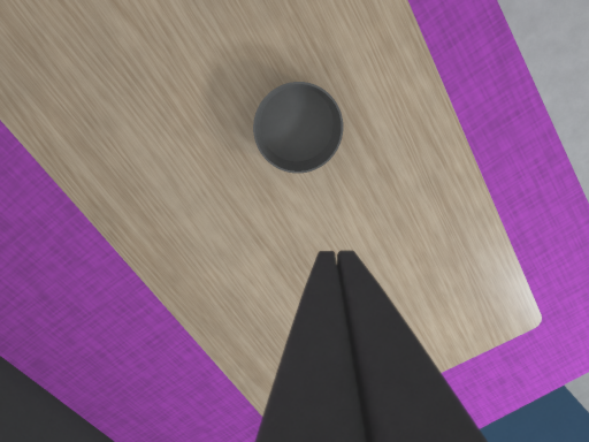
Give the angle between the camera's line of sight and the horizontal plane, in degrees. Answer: 68 degrees.
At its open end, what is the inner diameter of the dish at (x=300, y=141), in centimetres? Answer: 7.5cm.
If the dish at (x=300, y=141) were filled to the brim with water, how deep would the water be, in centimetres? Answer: 2.2cm.
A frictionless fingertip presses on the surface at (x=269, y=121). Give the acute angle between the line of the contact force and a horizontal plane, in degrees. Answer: 90 degrees.
